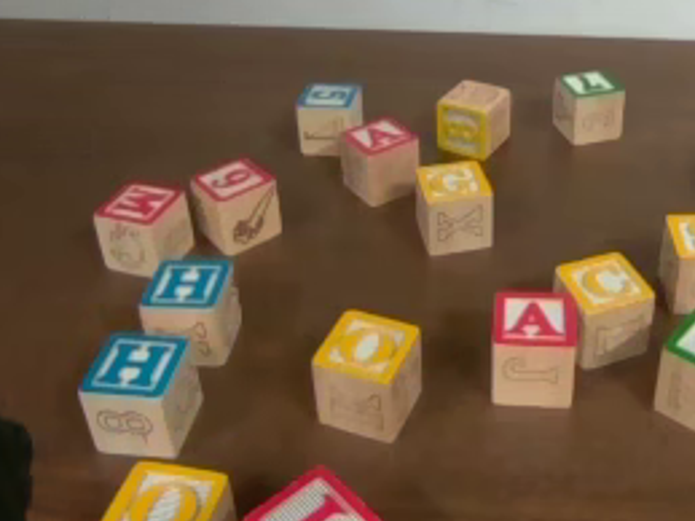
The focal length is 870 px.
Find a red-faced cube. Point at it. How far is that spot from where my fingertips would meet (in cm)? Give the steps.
Where the fingertips would meet: at (446, 452), depth ≈ 9.5 cm
Red-faced cube: at (140, 218), depth ≈ 38.0 cm
Forward = object depth - fingertip depth = 38.0 - 9.5 = 28.5 cm
Right of the fingertips ≈ -13.6 cm
Down from the fingertips ≈ -0.1 cm
Total distance = √(forward² + right² + down²) = √(28.5² + (-13.6)² + (-0.1)²) = 31.6 cm
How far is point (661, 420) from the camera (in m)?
0.317
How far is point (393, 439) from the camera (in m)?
0.308
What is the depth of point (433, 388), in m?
0.331
